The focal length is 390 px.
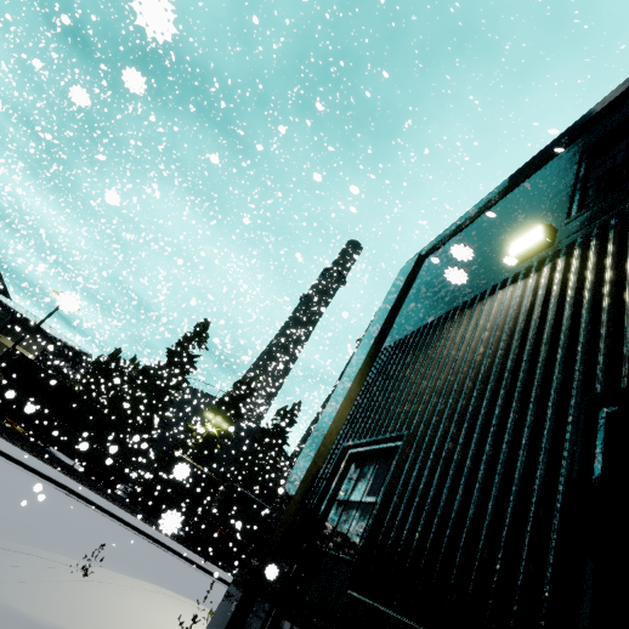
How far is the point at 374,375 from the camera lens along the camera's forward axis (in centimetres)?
626

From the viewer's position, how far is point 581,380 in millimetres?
2614

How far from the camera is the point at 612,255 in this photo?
314 cm

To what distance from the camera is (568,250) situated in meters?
3.74

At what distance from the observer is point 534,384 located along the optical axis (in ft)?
9.77

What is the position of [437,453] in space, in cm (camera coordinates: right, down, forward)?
(113, 126, 349)

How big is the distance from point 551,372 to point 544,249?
1825 mm

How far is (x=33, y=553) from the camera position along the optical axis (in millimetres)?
6104

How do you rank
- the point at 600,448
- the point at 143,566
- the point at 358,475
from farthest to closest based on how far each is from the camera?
1. the point at 143,566
2. the point at 358,475
3. the point at 600,448

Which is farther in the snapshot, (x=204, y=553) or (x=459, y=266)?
(x=204, y=553)

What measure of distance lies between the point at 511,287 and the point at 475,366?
1067mm

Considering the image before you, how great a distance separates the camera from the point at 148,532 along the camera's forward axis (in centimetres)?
2104

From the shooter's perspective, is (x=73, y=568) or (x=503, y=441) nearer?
(x=503, y=441)

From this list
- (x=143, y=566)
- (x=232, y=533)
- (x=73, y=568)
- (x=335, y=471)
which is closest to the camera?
(x=335, y=471)

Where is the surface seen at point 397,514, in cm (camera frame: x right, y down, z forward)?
(75, 177, 344)

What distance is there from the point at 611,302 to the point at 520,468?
1.40 meters

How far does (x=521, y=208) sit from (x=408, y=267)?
288cm

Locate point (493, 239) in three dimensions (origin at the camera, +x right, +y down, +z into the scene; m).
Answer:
(2.63, -1.09, 5.59)

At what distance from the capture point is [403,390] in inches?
195

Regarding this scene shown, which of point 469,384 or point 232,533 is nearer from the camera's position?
point 469,384

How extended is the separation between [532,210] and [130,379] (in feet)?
153

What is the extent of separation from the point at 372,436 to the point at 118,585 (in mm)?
6195

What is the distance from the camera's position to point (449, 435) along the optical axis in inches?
138
